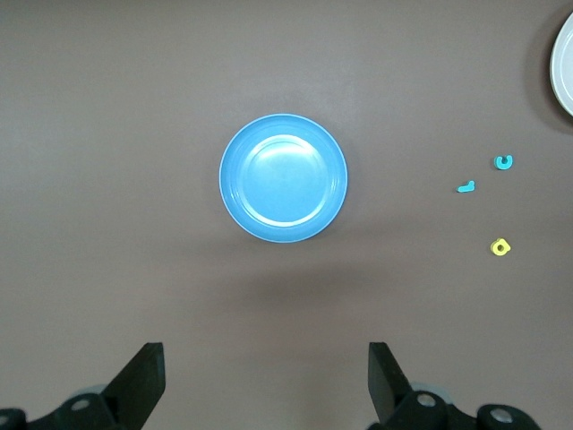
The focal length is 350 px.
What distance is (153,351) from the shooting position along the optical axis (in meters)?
0.138

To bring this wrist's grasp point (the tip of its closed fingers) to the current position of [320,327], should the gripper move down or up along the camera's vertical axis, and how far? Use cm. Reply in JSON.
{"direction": "down", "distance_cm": 12.4}

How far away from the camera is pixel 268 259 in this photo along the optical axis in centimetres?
58.1

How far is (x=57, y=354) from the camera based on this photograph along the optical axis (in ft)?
2.049

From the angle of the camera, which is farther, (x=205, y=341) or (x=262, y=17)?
(x=205, y=341)

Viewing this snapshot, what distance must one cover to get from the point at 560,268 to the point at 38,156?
878mm

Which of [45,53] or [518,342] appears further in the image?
[518,342]

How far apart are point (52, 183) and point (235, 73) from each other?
356 mm

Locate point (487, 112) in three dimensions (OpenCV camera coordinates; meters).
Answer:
(0.305, -0.164, 0.529)

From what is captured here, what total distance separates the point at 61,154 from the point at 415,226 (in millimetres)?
592

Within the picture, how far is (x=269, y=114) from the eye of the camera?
0.543 meters

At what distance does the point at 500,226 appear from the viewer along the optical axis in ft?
1.827

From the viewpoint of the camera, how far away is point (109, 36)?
532mm

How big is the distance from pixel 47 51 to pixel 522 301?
0.869 metres

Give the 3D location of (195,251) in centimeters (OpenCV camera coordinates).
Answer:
(-15.7, 5.4, 58.3)

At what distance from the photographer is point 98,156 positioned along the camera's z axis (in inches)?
22.18

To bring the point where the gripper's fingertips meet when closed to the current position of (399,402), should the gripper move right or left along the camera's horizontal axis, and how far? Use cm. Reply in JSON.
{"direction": "right", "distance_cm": 4.6}

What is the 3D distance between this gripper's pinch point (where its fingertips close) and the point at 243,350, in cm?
48.2

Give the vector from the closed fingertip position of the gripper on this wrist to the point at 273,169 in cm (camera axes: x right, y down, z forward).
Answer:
(-1.5, -14.0, 38.3)

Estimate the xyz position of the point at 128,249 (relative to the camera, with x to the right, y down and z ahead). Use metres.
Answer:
(-0.273, 0.052, 0.587)

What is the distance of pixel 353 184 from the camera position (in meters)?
0.555

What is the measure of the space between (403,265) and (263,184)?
10.43 inches

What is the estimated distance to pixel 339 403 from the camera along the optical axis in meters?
0.619

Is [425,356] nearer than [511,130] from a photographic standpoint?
No

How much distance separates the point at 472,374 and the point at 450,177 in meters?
0.347
